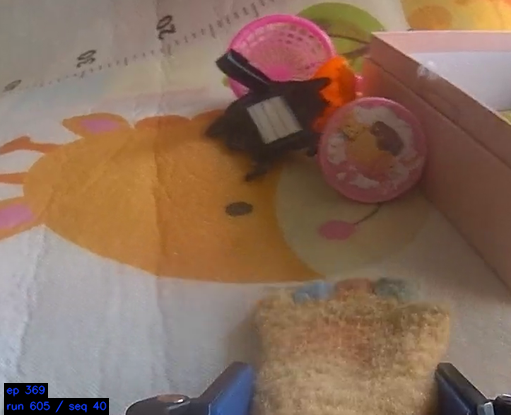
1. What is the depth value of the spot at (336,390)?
12.9cm
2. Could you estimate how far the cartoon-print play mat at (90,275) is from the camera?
24.0cm
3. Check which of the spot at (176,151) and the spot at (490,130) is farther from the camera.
The spot at (176,151)
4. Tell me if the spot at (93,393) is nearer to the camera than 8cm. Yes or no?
No
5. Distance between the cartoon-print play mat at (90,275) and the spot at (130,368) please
6.4cm
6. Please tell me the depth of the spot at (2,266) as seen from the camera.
24.5cm
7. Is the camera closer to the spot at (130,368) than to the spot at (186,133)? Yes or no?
Yes
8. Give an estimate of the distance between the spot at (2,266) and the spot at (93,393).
10.1cm
